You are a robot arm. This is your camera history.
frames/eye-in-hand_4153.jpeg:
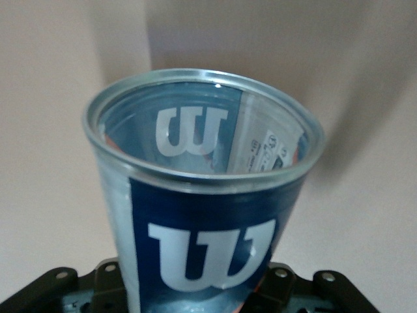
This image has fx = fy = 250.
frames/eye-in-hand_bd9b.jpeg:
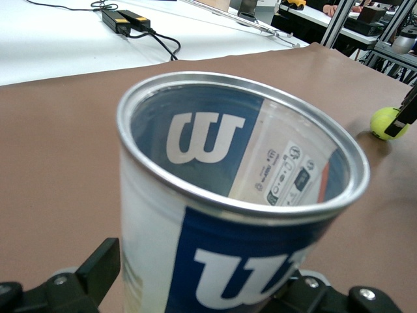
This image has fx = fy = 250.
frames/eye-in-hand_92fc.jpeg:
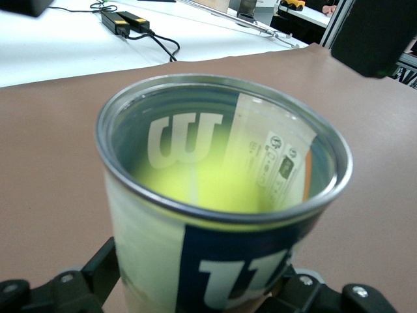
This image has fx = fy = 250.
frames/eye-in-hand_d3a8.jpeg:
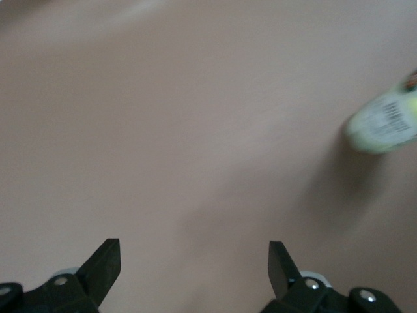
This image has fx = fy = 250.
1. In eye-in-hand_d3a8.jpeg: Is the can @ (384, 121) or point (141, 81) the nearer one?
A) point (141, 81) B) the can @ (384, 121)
B)
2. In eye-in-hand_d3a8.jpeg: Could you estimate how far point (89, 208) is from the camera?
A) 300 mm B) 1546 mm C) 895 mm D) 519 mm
A)
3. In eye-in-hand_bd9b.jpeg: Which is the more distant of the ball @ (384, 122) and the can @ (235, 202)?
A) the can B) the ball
B)
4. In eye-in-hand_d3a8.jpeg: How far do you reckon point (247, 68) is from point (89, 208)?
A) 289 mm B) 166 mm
A)
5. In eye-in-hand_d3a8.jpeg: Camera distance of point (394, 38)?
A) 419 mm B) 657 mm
A)
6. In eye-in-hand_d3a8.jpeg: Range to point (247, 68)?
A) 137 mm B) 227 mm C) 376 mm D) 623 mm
C)
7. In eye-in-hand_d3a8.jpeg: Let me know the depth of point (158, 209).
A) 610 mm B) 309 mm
B)
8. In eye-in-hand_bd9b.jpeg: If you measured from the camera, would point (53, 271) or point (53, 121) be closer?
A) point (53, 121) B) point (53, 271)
B)
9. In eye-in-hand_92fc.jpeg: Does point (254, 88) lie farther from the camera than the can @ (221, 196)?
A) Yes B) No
B)
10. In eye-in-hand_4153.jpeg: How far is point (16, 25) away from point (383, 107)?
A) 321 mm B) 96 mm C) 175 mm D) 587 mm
C)
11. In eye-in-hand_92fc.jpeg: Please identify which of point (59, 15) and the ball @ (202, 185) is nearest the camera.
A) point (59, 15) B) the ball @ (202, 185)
B)
